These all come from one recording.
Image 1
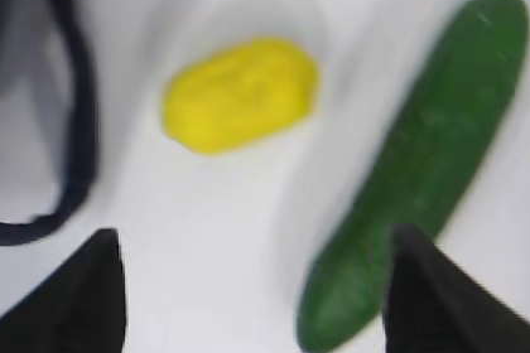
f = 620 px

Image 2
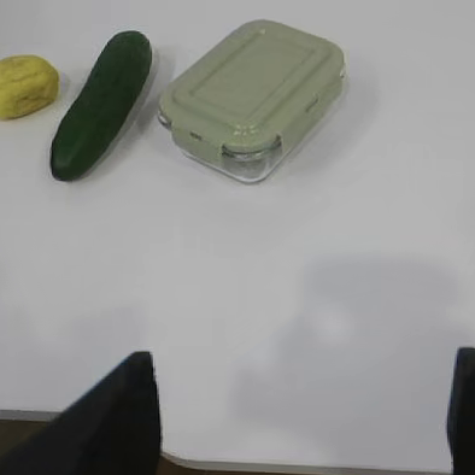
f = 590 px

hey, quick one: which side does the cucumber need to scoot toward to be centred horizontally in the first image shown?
Left.
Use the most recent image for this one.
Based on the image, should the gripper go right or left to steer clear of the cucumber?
Right.
